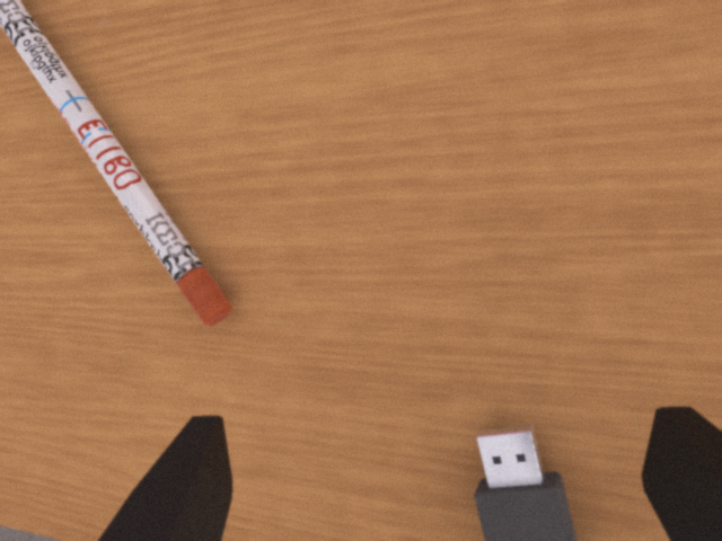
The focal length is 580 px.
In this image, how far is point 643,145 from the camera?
11.8 centimetres

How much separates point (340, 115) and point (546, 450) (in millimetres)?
92

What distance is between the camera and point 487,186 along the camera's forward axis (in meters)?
0.13

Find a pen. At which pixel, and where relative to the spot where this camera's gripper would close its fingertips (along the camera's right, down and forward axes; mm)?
[114, 165], offset (-79, -57, 64)

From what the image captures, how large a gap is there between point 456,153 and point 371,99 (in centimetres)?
2.4

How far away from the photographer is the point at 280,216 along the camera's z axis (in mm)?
150

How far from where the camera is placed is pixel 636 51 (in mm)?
117

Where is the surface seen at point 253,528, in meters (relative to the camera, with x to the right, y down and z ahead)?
(-0.030, 0.072, 0.163)

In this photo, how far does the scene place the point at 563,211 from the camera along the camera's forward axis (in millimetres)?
125

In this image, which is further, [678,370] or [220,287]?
[220,287]

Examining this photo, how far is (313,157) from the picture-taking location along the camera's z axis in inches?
5.72

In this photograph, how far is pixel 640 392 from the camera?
0.403 feet

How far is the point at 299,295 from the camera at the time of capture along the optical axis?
0.15 meters

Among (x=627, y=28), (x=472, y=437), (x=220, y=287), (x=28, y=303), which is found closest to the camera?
(x=627, y=28)

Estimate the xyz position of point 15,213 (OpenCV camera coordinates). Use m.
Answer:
(-0.110, -0.018, 0.185)

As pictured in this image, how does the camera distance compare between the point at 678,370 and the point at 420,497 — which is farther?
the point at 420,497

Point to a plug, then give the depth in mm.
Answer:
(520,490), 125 mm

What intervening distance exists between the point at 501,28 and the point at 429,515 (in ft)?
0.38

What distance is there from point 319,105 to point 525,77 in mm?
49
